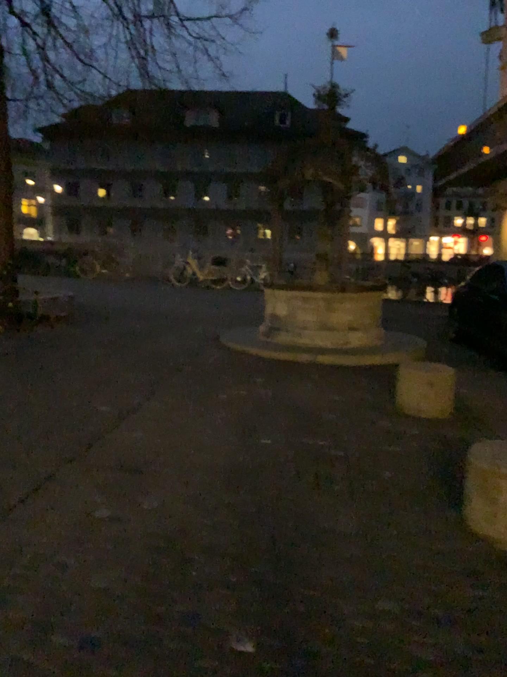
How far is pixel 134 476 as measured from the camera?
3.30 meters

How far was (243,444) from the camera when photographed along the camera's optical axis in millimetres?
3963

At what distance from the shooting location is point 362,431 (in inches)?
172

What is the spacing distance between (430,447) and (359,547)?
5.51 feet

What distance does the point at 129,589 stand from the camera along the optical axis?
219 cm

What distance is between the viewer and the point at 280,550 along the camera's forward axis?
2.55 m

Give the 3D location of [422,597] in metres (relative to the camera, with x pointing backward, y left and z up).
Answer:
(-2.23, -0.67, -1.05)

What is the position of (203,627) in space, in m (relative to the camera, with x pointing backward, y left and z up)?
(-2.00, 0.17, -1.04)

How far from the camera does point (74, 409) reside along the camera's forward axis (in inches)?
177

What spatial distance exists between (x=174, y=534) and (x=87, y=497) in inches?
24.5

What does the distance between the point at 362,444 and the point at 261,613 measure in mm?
2138

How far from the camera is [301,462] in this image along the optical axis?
12.0ft

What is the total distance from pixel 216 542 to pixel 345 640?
31.5 inches

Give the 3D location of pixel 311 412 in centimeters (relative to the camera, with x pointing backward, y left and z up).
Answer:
(-481, -50, -69)

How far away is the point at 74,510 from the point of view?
2832 mm

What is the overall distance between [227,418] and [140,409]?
0.72 m

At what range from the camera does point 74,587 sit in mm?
2189
